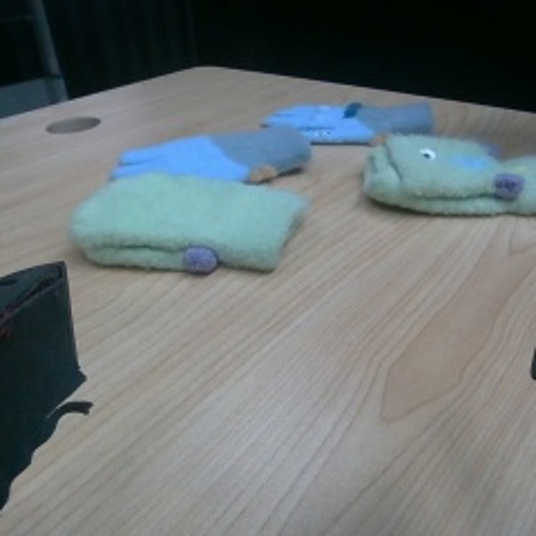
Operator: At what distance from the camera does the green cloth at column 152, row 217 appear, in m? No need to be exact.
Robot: around 0.24m
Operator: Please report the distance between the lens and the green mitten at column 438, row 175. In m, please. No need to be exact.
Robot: around 0.27m
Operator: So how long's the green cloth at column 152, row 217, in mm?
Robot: around 109mm
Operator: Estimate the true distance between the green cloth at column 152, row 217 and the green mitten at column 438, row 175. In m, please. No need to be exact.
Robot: around 0.16m
